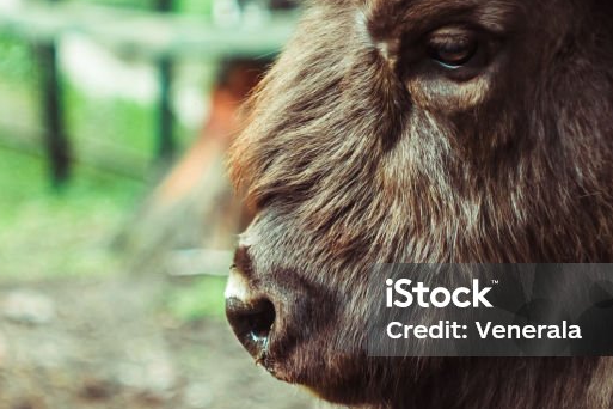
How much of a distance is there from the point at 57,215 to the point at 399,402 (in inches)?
283

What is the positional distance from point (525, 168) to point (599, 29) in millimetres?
277

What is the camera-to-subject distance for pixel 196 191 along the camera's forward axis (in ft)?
25.1

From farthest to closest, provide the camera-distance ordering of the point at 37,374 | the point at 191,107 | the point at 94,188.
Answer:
the point at 191,107 → the point at 94,188 → the point at 37,374

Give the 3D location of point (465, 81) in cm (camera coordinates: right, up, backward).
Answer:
(28, 22, -228)

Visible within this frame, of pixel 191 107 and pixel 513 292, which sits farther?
pixel 191 107

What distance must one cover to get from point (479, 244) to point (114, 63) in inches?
406

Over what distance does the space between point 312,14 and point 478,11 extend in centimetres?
40

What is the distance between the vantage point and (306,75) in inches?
96.1

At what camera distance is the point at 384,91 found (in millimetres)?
2342

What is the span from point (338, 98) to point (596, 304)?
24.3 inches

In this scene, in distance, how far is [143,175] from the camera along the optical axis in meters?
10.0

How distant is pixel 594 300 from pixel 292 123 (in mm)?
654

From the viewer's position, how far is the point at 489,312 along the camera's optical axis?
2403 millimetres

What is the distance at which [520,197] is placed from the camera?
7.63 feet

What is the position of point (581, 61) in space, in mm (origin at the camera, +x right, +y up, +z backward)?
(488, 254, -2285)

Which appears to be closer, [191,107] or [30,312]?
[30,312]

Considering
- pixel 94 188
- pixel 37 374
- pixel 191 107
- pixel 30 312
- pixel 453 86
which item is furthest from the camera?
pixel 191 107

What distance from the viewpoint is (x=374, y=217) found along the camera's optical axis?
92.7 inches

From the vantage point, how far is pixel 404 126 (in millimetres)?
2346

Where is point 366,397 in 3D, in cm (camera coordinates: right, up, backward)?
(11, -37, -247)

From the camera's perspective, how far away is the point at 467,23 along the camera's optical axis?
225 cm

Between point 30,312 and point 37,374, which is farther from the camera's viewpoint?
point 30,312
